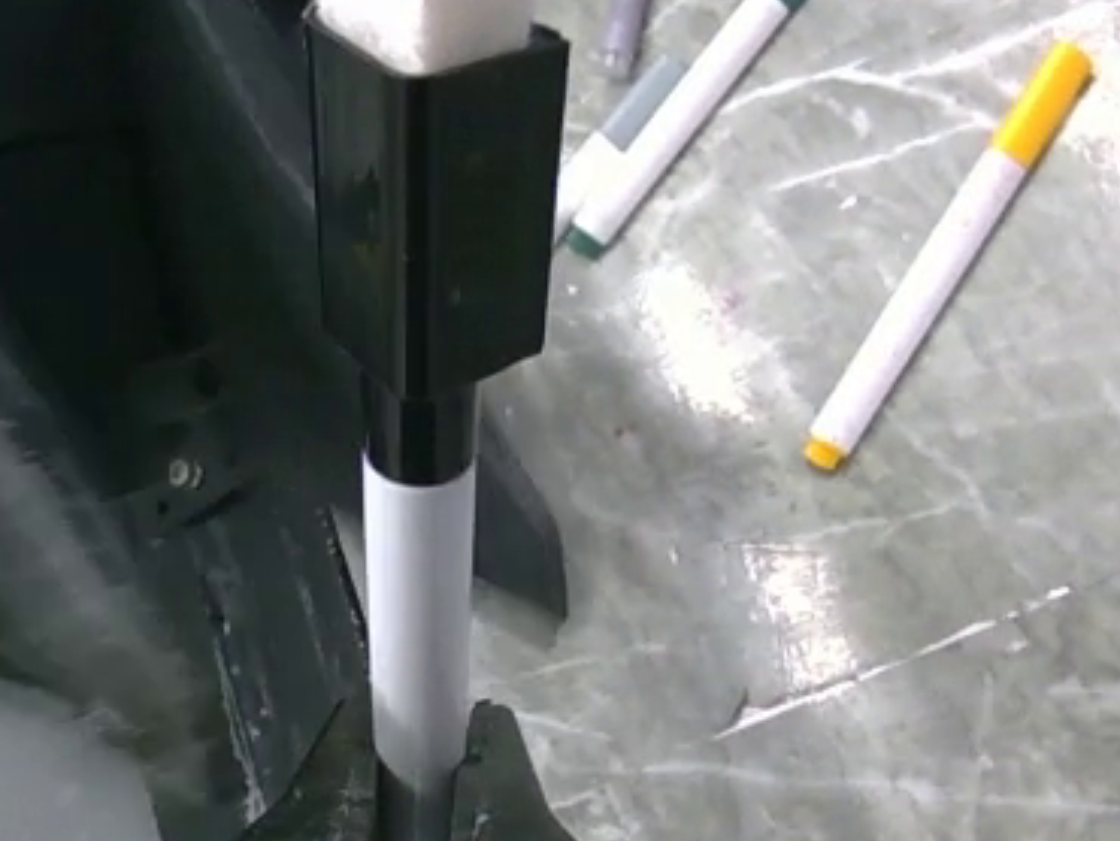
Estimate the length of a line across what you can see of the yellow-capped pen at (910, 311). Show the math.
Physical size ~ 12.5 cm
Opposite edges: (812, 465), (1079, 50)
Size in pixels = sqrt((1079 - 812)**2 + (465 - 50)**2) = 493 px
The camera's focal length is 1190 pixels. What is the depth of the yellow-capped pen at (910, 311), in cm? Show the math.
Depth = focal length * physical size / size in pixels = 1190 * 12.5 / 493 = 30.2 cm
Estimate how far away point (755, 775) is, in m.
0.343
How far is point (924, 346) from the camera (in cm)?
32.5
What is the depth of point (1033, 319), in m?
0.310
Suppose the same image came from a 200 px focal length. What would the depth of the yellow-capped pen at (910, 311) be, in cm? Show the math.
Depth = focal length * physical size / size in pixels = 200 * 12.5 / 493 = 5.1 cm
